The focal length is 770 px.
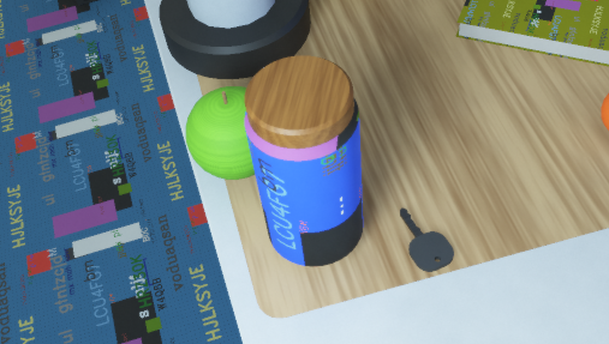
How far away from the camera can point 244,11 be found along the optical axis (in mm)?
590

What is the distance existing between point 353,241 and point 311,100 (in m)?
0.123

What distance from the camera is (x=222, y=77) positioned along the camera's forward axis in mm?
607

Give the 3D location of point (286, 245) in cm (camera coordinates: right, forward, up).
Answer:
(-1.2, 48.3, -4.6)

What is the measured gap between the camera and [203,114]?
513 mm

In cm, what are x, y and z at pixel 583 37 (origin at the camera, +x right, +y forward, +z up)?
(20.9, 58.7, 10.1)

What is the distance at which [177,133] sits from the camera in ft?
6.013

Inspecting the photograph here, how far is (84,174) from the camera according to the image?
1778 millimetres

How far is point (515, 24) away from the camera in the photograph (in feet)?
1.974

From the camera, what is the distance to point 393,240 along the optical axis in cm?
50.9

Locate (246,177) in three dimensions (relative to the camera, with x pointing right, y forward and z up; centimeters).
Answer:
(-4.2, 55.1, -0.4)

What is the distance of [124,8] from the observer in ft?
7.011

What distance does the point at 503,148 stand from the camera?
1.801 feet
